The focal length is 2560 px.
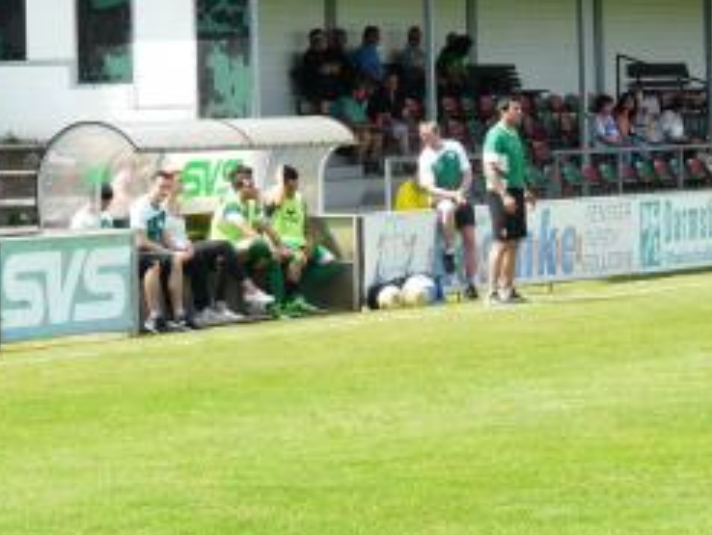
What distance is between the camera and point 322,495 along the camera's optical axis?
1217cm

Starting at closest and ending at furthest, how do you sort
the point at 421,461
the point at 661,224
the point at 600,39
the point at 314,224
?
the point at 421,461, the point at 314,224, the point at 661,224, the point at 600,39

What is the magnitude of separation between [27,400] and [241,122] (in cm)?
1064

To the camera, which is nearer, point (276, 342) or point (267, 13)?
point (276, 342)

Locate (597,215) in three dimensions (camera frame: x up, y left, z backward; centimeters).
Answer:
(62, -287, -3041)

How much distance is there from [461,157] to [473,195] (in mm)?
6025

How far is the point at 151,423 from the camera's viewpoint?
15.8 m

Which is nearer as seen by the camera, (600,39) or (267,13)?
(267,13)

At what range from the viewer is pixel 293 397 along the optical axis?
17.1 m

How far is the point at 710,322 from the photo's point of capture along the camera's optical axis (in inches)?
879

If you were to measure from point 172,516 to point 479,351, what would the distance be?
28.6ft

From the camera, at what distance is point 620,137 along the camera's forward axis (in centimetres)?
3779

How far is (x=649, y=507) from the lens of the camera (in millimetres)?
11307

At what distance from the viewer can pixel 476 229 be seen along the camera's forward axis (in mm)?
28574

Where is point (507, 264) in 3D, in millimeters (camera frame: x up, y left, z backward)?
(27, -1542, -26036)

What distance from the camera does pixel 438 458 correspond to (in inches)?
527

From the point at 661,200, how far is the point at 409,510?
20392 millimetres

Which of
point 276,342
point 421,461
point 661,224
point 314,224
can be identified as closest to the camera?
point 421,461

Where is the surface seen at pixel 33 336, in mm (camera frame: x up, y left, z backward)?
(-611, 2861, -23123)

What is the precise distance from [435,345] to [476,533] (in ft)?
33.6

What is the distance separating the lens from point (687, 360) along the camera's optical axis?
18694 millimetres

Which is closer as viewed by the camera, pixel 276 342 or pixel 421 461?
pixel 421 461

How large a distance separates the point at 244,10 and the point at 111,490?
20135 millimetres
